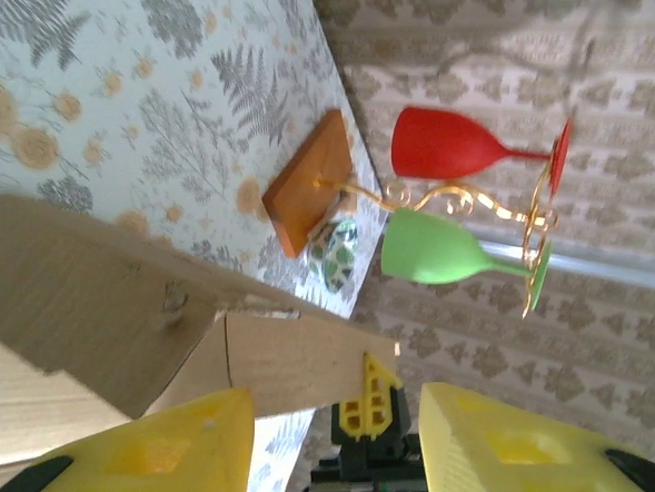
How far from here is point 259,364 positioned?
18.7cm

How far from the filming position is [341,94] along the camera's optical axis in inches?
27.57

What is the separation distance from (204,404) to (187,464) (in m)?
0.020

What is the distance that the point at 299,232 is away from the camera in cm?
63.0

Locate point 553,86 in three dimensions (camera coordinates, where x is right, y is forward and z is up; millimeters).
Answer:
(302, 574, 213)

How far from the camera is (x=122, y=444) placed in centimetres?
6.9

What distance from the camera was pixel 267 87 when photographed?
52.4cm

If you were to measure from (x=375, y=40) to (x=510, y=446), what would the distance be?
63.5cm

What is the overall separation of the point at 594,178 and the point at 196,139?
24.59 inches

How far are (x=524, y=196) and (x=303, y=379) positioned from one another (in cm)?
71.4

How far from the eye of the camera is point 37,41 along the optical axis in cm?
29.2

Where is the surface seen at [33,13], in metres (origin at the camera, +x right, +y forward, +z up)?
(-0.195, 0.287, 0.154)

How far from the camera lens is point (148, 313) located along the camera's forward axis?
17.1 cm

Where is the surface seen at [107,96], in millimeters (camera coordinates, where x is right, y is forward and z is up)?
(-176, 345, 119)

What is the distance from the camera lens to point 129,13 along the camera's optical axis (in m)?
0.347

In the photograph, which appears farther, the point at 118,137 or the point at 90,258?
the point at 118,137

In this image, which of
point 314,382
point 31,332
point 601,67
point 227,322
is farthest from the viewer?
point 601,67

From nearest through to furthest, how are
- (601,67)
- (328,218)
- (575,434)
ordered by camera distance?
(575,434)
(601,67)
(328,218)

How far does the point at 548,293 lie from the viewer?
2.907 feet

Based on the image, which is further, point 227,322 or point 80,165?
point 80,165

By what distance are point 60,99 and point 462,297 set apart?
2.693 ft

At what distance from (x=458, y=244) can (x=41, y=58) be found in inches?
15.81

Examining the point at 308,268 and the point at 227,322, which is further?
the point at 308,268
